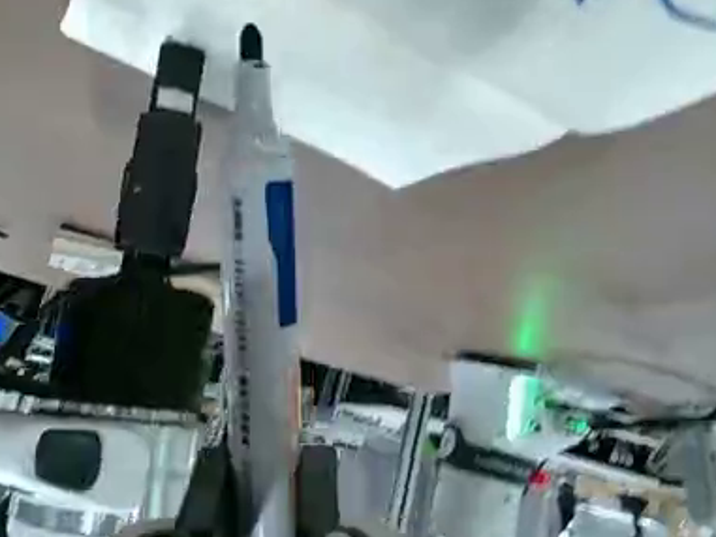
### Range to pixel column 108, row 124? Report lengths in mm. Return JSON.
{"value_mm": 483}

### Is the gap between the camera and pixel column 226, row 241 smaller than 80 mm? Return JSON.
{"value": false}

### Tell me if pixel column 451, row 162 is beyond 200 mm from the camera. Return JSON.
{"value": true}

